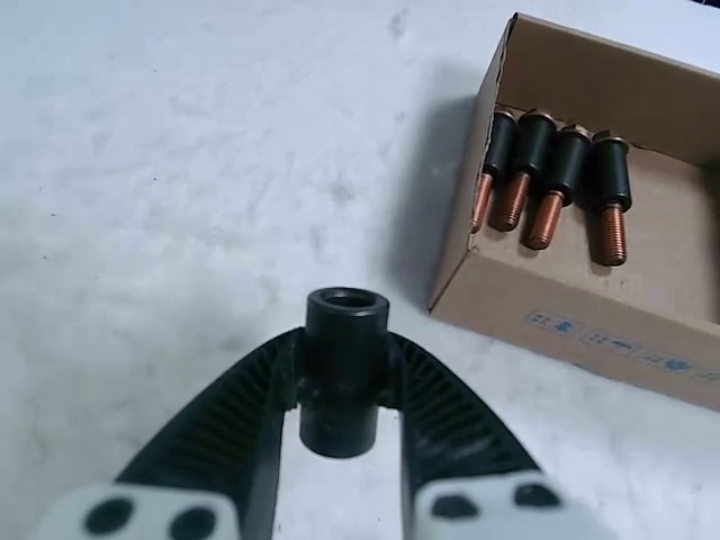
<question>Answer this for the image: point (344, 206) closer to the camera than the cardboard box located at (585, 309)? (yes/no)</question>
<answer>no</answer>
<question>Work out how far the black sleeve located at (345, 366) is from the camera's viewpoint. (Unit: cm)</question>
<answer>about 12.3 cm</answer>
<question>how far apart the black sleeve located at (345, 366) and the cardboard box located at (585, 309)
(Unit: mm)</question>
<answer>about 97 mm</answer>
